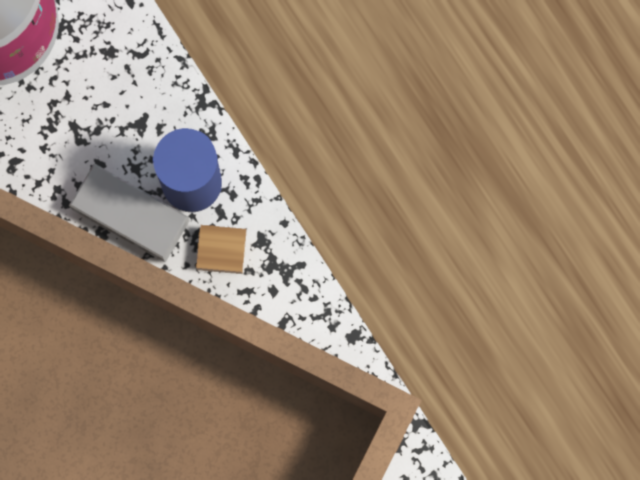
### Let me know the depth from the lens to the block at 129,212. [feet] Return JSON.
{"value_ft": 4.5}

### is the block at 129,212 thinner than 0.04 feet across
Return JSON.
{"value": false}

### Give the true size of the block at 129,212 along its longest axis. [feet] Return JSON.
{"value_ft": 0.2}

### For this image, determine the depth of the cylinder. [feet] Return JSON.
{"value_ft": 4.3}

